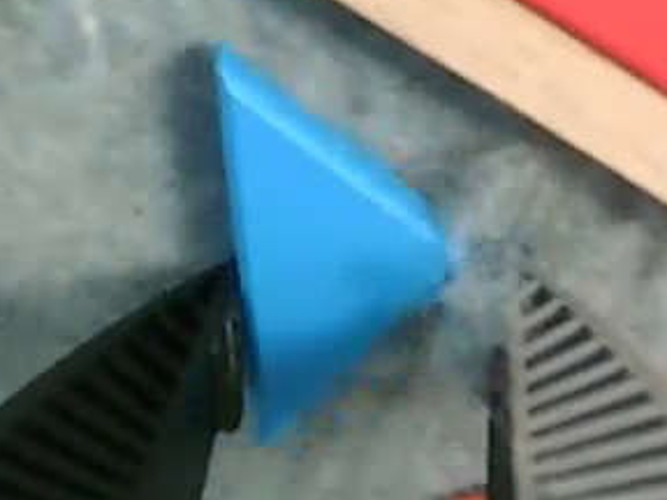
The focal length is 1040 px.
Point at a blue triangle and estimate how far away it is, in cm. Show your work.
Pixel: (339, 246)
Opposite edges: (234, 244), (434, 219)
Apparent size = √((434 - 234)² + (244 - 219)²) = 202 px
Actual size ≈ 2.1 cm
Distance = focal length × actual size / apparent size = 1040 × 2.1 / 202 = 10.8 cm
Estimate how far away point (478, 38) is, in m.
0.09
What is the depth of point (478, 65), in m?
0.10
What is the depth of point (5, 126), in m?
0.11
